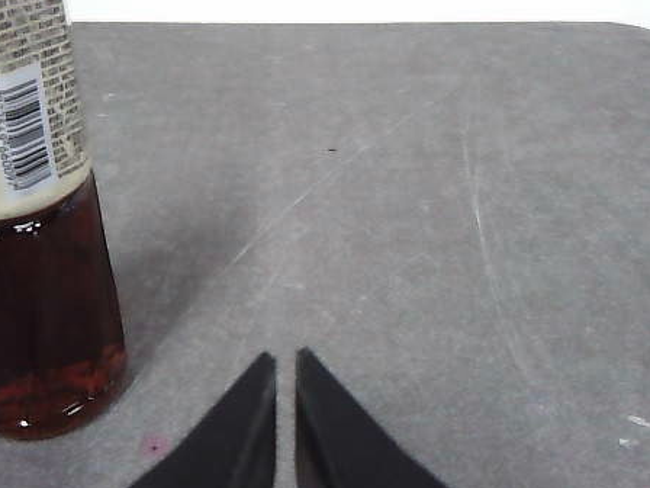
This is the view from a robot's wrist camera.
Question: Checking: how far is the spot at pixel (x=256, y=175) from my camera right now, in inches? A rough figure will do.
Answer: Around 16 inches.

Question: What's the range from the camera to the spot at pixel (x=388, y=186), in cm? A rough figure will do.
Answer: Around 41 centimeters.

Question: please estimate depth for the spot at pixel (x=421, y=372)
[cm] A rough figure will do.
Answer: Around 29 centimeters.

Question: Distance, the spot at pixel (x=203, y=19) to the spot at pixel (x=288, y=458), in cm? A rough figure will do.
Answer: Around 53 centimeters.

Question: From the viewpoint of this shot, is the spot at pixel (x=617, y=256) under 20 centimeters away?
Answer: Nope.

